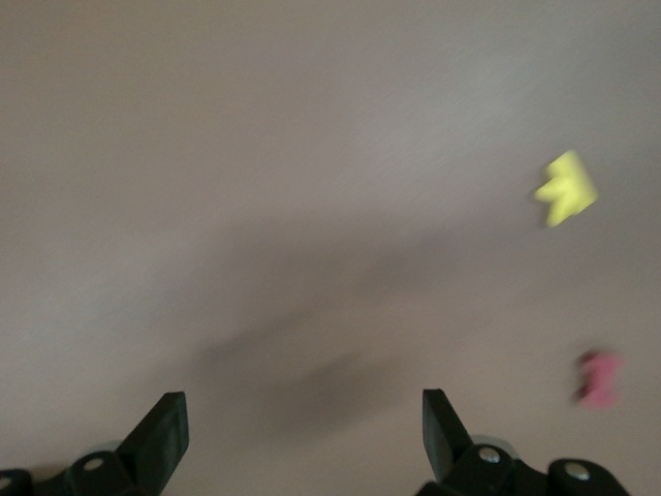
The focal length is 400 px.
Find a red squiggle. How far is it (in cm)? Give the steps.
Position in the image: (596, 377)
Edges: (599, 407), (602, 352)
Span in the image = sqrt((602 - 599)**2 + (407 - 352)**2) = 55 px
True span ~ 3.6 cm
Depth = focal length * true span / span in the image = 400 * 3.6 / 55 = 26.2 cm
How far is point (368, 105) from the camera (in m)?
0.23
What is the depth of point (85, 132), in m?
0.25
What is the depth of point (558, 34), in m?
0.22
